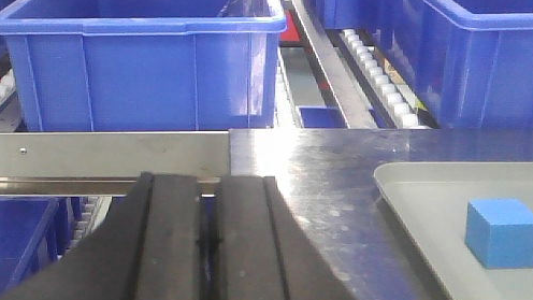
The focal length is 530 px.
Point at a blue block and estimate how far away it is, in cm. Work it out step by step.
Location: (503, 232)
Opposite edges: (503, 198), (503, 268)
Apparent size = 268 − 198 = 70 px
True size ≈ 4.9 cm
Depth = focal length × true size ÷ apparent size = 530 × 4.9 ÷ 70 = 37.1 cm
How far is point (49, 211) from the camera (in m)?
1.256
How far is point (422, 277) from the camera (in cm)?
37.1
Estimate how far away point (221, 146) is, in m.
0.671
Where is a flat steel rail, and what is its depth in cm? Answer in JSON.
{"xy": [45, 156], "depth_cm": 69.4}
